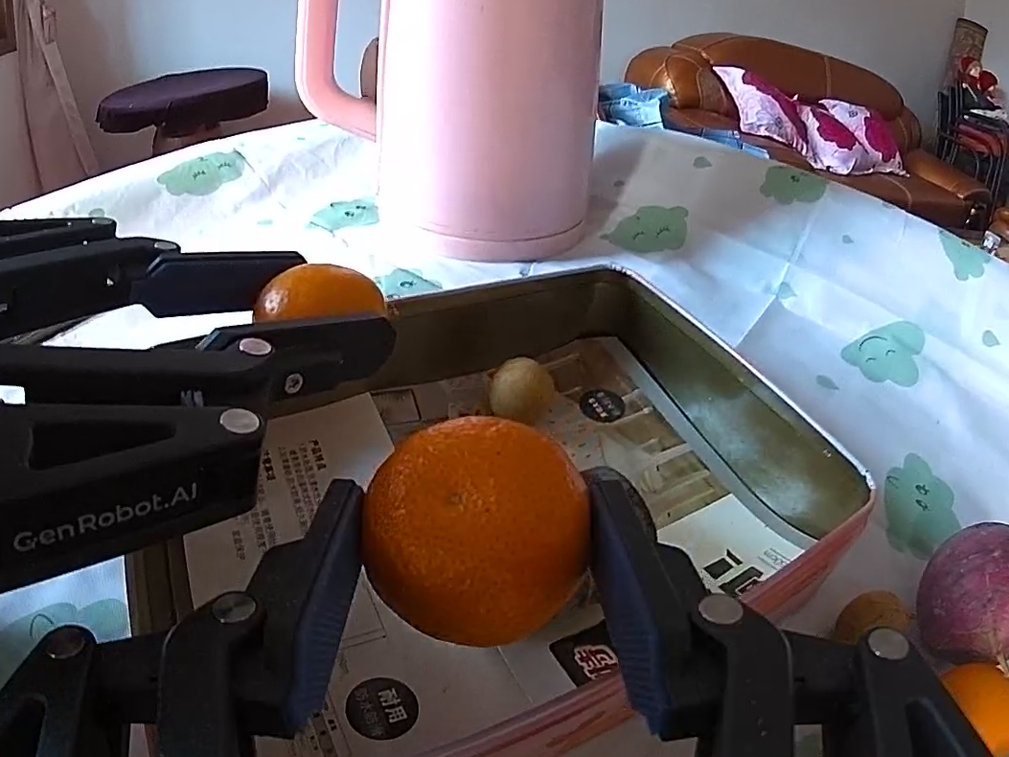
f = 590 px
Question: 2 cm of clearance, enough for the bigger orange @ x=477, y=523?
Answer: Nope

